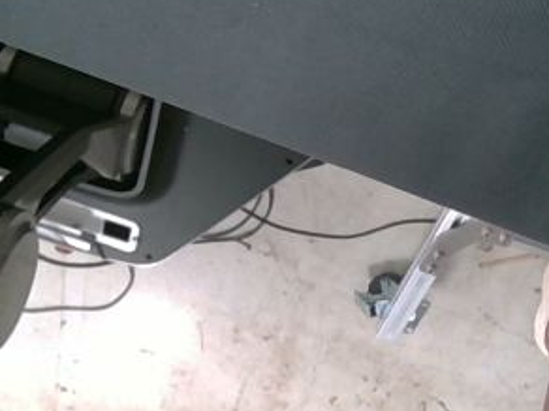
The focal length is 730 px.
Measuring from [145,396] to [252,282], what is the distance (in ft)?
1.638

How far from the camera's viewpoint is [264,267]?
1.431 m

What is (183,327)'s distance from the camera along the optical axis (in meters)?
1.568

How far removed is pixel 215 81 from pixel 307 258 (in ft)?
3.895

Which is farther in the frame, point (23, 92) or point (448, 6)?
point (23, 92)

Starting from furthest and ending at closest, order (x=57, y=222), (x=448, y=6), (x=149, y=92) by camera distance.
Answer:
1. (x=57, y=222)
2. (x=149, y=92)
3. (x=448, y=6)

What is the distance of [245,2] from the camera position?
204 millimetres

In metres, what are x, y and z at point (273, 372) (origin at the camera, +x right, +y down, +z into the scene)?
(-0.002, 0.377, 1.599)

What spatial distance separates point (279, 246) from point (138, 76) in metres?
1.176

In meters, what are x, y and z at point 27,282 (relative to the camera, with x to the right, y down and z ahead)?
(-0.189, 0.060, 0.560)

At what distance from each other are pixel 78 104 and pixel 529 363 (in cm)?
106.1

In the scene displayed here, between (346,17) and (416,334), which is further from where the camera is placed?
(416,334)

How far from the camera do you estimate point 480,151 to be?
0.708 feet

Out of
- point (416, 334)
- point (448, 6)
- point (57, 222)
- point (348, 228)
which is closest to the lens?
point (448, 6)

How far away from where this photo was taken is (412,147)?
8.65 inches

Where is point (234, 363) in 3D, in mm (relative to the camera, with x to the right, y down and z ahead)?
(-90, 356, 1605)

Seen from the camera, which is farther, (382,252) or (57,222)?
(382,252)

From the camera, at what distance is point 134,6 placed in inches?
8.24

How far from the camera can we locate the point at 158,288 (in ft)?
4.958

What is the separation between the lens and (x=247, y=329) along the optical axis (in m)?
1.537

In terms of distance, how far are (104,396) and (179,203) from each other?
3.178ft

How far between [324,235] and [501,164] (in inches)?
44.98

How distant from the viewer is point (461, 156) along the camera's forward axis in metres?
0.218
